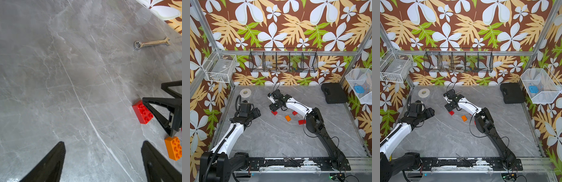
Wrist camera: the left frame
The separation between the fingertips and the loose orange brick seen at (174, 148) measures 281 millimetres.
